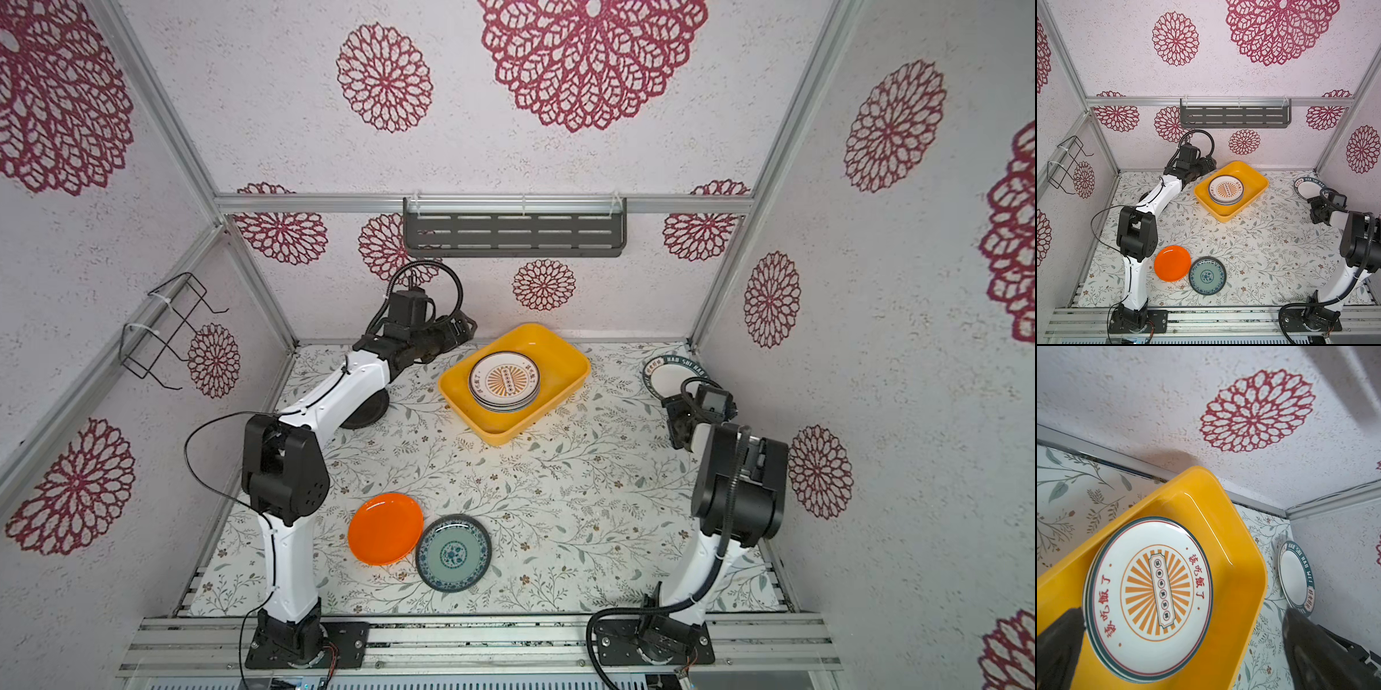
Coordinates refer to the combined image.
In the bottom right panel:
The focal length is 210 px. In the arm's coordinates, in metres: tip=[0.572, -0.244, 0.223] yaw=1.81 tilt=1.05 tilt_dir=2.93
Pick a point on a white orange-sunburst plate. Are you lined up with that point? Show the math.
White orange-sunburst plate: pixel (1156, 590)
Spot straight below the gripper: (1068, 610)
Gap right in the image ≈ 0.094 m
Gap up in the image ≈ 0.022 m
Image right, in the arm's axes = (cos(yaw), sin(yaw)) = (cos(1.81), sin(1.81)) = (-0.237, 0.972)
Image up, in the arm's axes = (-sin(yaw), cos(yaw)) = (-0.972, -0.237)
Move = gap right * image right + gap up * image up = 0.094 * (-0.237, 0.972) + 0.022 * (-0.972, -0.237) = (-0.044, 0.086) m
Target = tip + move = (0.572, -0.244) + (-0.044, 0.086) = (0.528, -0.158) m
Distance to move = sqrt((-0.044)^2 + 0.086^2) = 0.097 m
Lined up (within 0.02 m)? 0.097 >= 0.02, so no
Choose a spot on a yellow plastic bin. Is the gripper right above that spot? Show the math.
Yellow plastic bin: pixel (1238, 583)
Spot straight below the gripper: (1068, 610)
Gap right in the image ≈ 0.285 m
Gap up in the image ≈ 0.038 m
Image right, in the arm's axes = (cos(yaw), sin(yaw)) = (cos(1.81), sin(1.81)) = (-0.237, 0.972)
Image up, in the arm's axes = (-sin(yaw), cos(yaw)) = (-0.972, -0.237)
Move = gap right * image right + gap up * image up = 0.285 * (-0.237, 0.972) + 0.038 * (-0.972, -0.237) = (-0.104, 0.268) m
Target = tip + move = (0.572, -0.244) + (-0.104, 0.268) = (0.468, 0.024) m
Distance to move = sqrt((-0.104)^2 + 0.268^2) = 0.287 m
Lined up (within 0.02 m)? 0.287 >= 0.02, so no
